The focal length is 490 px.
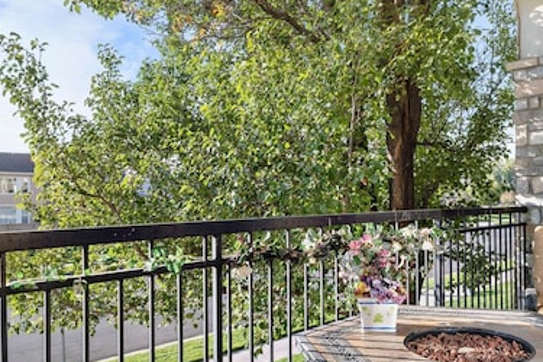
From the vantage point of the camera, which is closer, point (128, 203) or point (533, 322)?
point (533, 322)

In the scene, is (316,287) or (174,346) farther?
(174,346)

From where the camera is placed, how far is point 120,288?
1568 mm

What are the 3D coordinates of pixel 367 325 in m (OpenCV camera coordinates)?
(0.33, 0.49, 1.63)

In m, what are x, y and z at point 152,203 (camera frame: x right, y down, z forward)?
(-1.10, 0.21, 4.79)

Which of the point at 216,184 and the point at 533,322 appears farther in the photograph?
the point at 216,184

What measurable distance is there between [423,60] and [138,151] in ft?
9.81

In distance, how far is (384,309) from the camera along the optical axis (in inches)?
63.1

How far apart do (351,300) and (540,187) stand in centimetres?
269

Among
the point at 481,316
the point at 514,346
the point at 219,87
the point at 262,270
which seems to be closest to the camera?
the point at 514,346

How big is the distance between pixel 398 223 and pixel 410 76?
227 cm

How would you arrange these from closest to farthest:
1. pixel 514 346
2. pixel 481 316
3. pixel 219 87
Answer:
pixel 514 346 → pixel 481 316 → pixel 219 87

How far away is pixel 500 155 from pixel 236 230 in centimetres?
492

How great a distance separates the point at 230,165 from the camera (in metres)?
4.23

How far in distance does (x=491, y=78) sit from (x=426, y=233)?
4700mm

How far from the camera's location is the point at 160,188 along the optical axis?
15.7 feet

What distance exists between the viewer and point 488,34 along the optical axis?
19.5 feet

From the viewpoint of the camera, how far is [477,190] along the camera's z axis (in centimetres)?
572

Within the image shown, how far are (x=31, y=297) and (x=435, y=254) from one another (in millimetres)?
4095

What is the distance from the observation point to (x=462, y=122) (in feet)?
19.7

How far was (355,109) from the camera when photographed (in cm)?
440

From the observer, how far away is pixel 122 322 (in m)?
1.66

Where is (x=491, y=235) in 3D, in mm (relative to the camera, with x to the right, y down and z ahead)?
(1909, 472, 4063)
